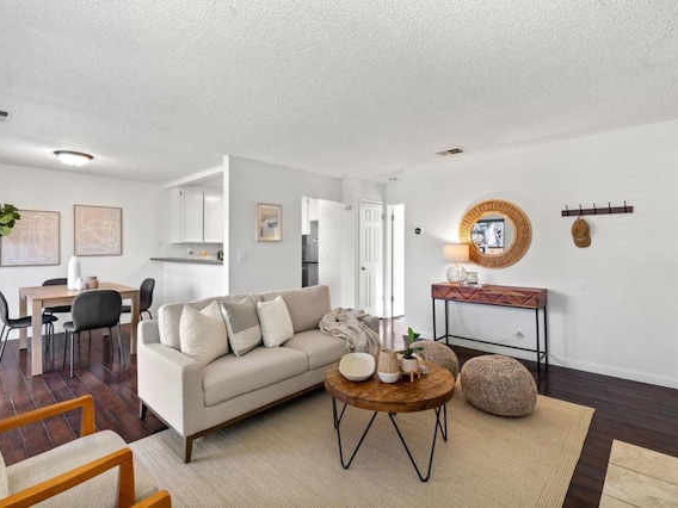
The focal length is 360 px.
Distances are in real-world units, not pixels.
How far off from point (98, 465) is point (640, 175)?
454cm

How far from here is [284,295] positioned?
3.40 meters

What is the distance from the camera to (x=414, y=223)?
5.07 meters

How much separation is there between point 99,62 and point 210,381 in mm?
2092

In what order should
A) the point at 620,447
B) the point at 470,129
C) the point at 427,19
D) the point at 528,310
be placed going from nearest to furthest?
the point at 427,19, the point at 620,447, the point at 470,129, the point at 528,310

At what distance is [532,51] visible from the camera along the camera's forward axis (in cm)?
210

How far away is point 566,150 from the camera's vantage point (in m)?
3.81

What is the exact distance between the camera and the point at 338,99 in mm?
2762

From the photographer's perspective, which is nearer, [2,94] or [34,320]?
[2,94]

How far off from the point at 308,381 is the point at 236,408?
0.64 metres

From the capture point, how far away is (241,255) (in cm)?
459

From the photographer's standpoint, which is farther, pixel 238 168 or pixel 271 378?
pixel 238 168

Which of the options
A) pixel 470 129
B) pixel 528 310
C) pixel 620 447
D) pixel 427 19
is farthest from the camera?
pixel 528 310

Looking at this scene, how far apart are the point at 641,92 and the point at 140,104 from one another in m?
3.85

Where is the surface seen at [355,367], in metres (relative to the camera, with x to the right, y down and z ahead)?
(0.10, 0.73, 2.28)

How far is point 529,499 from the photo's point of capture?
1.80 metres

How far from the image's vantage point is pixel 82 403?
1.64 meters

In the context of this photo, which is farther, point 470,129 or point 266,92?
point 470,129

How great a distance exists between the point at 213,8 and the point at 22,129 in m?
2.97

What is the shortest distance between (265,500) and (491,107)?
3.13 m

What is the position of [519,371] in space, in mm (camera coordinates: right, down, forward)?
(1340, 871, 2645)

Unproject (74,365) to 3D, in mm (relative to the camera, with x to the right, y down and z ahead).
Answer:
(-2844, 1202, 3862)

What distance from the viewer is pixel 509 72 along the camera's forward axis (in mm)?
2338
